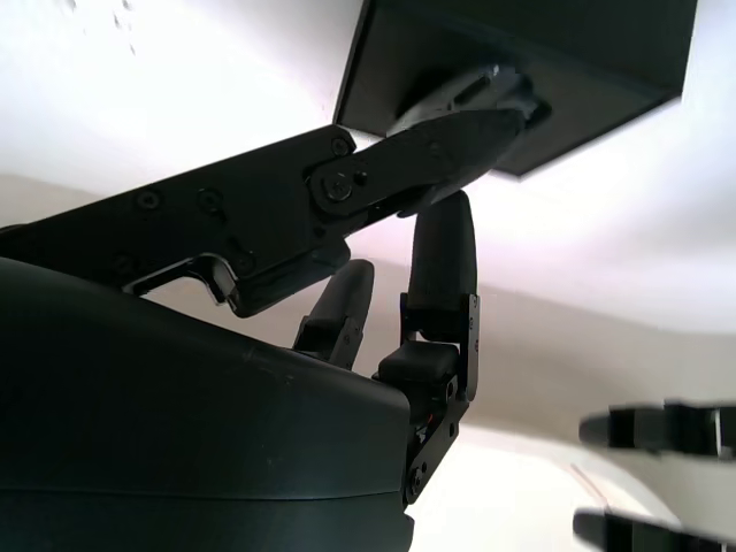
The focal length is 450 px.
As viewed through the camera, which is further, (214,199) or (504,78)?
(504,78)

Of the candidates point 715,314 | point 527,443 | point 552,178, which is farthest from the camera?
point 527,443

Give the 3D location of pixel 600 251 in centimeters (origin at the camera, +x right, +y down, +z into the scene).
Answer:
(20.6, -2.4, 41.6)

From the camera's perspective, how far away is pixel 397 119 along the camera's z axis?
16.4cm

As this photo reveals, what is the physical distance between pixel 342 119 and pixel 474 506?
96.9 cm

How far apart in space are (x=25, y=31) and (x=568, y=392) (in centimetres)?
107.8

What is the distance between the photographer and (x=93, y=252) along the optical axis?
0.067 m

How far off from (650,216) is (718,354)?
3.128 ft

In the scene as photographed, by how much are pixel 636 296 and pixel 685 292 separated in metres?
0.080

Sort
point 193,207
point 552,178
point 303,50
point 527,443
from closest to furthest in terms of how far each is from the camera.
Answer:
point 193,207 < point 303,50 < point 552,178 < point 527,443

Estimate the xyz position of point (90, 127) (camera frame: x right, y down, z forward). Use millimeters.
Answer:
(-230, -120, 358)

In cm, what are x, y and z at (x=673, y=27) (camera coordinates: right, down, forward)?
(8.0, -6.8, 12.1)

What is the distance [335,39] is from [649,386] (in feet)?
3.656

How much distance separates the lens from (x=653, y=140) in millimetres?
215

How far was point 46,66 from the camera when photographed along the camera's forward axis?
0.268 metres

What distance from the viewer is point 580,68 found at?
0.119m

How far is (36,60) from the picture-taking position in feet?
0.866

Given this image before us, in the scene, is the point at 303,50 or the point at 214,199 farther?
the point at 303,50

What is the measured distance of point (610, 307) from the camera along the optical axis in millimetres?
705

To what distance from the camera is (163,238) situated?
0.234 ft

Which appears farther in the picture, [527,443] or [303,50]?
[527,443]

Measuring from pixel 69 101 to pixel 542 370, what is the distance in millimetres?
988

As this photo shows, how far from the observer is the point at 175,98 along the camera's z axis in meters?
0.276
